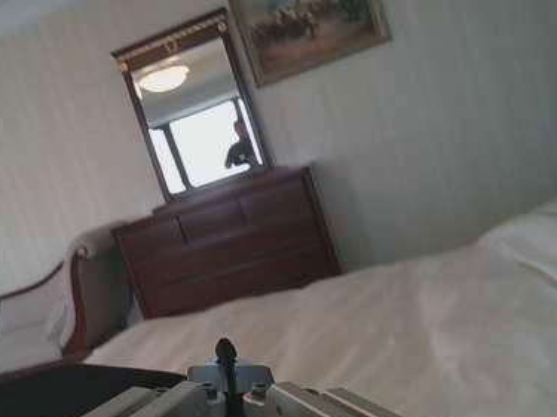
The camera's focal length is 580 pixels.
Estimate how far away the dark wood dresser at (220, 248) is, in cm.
331.0
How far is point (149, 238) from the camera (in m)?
3.318
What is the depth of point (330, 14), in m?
3.308
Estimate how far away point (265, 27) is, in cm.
340.3
